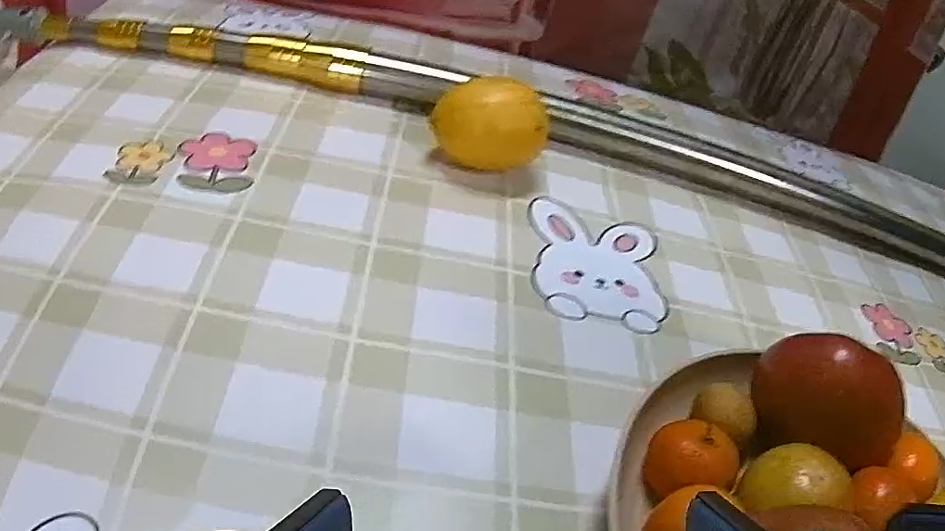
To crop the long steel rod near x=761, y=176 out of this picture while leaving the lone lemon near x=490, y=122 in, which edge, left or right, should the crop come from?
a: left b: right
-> b
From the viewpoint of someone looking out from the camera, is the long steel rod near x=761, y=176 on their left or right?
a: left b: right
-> b
